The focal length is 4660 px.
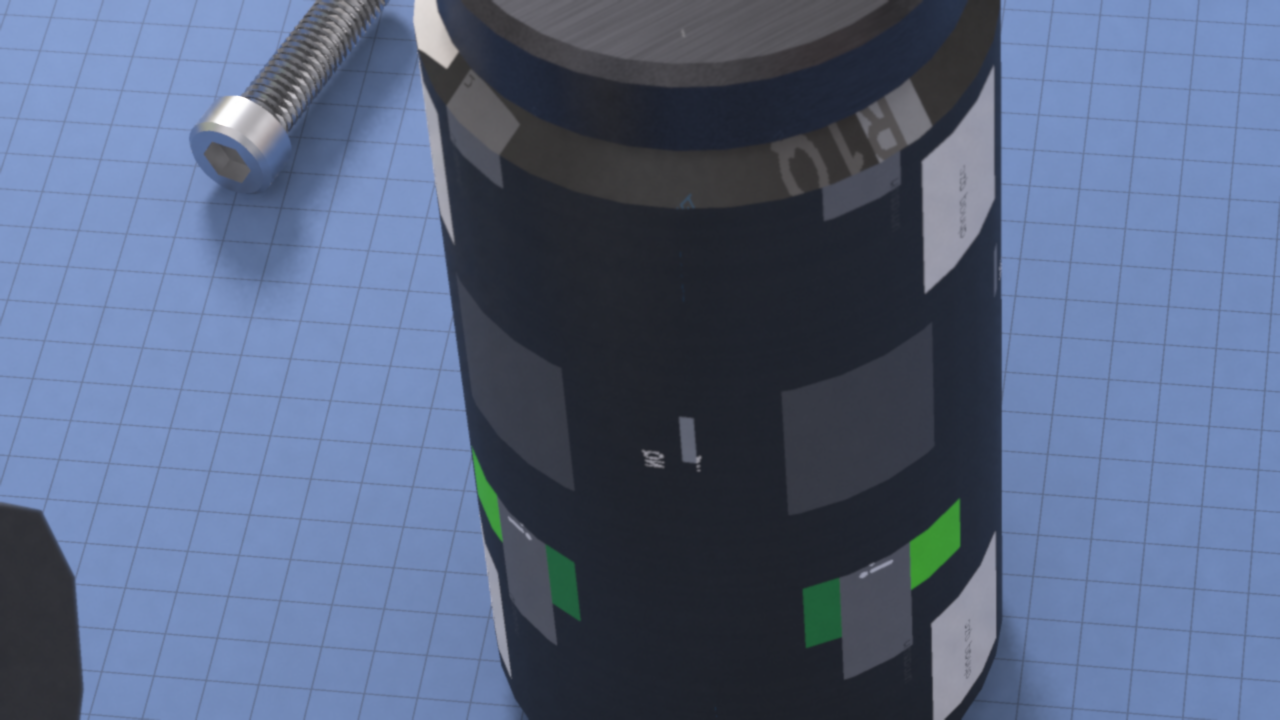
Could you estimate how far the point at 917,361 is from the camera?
0.605 meters

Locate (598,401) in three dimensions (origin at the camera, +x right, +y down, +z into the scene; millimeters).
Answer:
(-5, 5, 601)

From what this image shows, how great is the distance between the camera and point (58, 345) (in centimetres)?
73.9

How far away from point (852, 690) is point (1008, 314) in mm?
104

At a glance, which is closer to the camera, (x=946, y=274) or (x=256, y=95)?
(x=946, y=274)

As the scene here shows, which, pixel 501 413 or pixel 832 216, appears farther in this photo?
pixel 501 413

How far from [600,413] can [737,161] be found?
0.050 m

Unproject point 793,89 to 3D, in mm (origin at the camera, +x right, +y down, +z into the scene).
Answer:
(18, -33, 560)

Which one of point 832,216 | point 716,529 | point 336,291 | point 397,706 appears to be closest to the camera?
point 832,216

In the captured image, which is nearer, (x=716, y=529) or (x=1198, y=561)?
(x=716, y=529)

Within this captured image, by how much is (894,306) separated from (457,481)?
0.138m

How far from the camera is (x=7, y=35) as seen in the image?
2.581 ft

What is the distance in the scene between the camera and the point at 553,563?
636mm

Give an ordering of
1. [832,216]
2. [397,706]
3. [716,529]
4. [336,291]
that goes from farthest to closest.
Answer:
[336,291] > [397,706] > [716,529] > [832,216]

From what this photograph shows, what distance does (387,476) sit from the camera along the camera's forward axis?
717 mm

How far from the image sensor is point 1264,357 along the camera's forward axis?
2.370ft

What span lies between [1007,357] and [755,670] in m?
0.106

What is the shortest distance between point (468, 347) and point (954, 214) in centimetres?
7.1

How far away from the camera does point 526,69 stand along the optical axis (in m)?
0.566

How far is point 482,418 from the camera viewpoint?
630mm

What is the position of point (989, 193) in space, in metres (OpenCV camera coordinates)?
(0.045, -0.022, 0.604)

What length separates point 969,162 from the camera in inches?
23.24

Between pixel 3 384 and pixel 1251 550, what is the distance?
0.197m
